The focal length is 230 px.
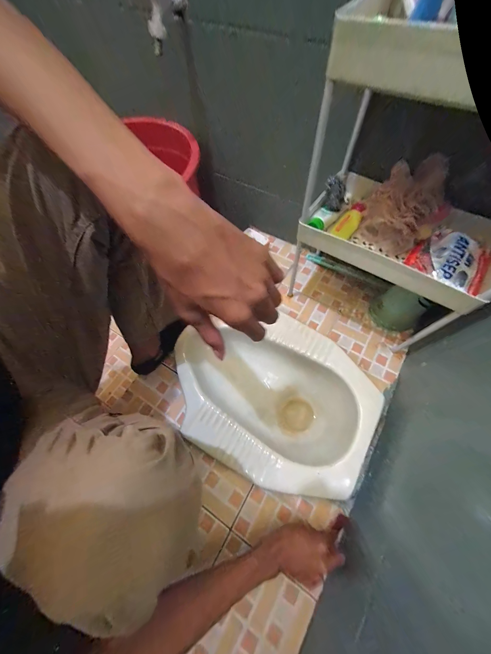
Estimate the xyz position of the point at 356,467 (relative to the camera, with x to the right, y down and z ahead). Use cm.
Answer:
(23.2, 29.4, 47.9)

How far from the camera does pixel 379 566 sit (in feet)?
1.469

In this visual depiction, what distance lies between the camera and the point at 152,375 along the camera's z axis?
633 millimetres

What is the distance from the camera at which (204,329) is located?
21.6 cm

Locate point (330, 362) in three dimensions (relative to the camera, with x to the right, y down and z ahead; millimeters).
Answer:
(218, 90, 584)

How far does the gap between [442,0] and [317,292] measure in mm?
537

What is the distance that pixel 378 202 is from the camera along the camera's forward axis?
1.475ft

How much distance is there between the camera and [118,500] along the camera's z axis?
152 millimetres

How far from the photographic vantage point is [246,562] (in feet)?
1.266

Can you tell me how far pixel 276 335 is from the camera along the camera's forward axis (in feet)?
1.998

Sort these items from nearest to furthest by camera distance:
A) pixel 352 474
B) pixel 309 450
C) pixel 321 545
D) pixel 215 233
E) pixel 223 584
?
pixel 215 233 → pixel 223 584 → pixel 321 545 → pixel 352 474 → pixel 309 450

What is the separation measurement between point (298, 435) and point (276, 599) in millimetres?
306

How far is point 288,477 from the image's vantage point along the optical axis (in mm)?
489

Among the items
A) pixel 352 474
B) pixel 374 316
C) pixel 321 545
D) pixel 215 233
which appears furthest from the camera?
pixel 374 316

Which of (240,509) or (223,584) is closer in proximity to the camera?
(223,584)

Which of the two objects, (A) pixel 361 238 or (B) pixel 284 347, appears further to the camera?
(B) pixel 284 347

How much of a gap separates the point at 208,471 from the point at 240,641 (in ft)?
0.923

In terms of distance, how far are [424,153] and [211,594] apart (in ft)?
2.639

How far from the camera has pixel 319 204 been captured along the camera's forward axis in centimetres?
52.0

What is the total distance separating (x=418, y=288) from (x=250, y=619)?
0.706 m

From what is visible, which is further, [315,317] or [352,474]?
[315,317]

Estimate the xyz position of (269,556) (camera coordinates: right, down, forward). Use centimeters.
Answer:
(4.1, 40.0, 39.8)

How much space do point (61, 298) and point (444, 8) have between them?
0.574 metres
